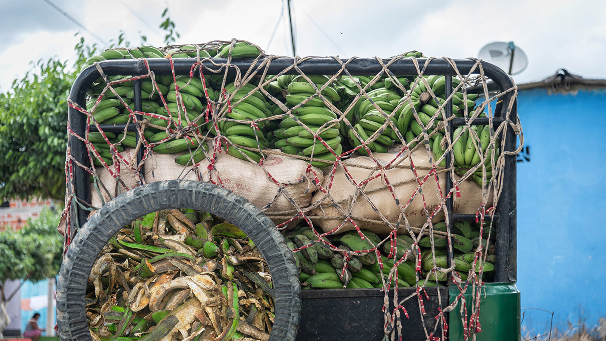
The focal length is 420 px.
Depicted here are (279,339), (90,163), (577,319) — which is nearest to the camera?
(279,339)

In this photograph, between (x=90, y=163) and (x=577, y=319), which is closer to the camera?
(x=90, y=163)

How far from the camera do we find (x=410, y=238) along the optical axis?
2330 mm

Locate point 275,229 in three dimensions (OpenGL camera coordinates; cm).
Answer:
(-13, -27, -192)

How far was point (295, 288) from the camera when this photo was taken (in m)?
1.86

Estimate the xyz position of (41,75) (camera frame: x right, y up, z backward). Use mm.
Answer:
(-4507, 1635, -7194)

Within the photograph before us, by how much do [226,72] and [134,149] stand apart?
2.07ft

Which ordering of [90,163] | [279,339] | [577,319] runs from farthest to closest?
[577,319]
[90,163]
[279,339]

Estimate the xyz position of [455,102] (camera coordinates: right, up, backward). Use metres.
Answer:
(0.90, 0.40, -2.47)

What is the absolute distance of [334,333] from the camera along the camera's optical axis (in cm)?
209

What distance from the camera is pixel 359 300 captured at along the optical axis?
2110 millimetres

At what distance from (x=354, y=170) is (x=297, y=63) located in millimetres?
644

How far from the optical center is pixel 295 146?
2.32 meters

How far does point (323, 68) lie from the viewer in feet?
7.11

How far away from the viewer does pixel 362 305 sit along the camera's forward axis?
83.0 inches

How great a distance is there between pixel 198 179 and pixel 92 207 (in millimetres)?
572

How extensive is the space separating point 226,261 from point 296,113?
0.89 metres

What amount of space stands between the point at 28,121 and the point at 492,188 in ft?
22.1

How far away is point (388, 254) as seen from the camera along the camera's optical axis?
2.24 m

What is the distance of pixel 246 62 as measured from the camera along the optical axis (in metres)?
2.14

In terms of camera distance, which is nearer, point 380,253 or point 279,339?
point 279,339

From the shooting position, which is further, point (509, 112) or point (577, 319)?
point (577, 319)

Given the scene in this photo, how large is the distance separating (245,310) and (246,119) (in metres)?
0.97
